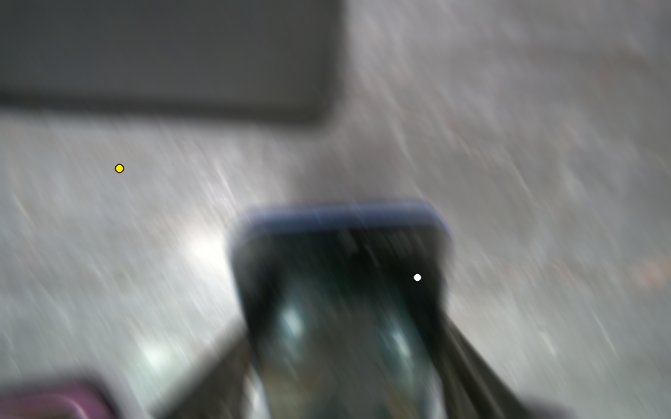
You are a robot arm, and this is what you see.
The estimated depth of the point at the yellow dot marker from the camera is 99mm.
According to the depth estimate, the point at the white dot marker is 77mm from the camera.
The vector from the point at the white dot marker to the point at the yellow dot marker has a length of 126mm.
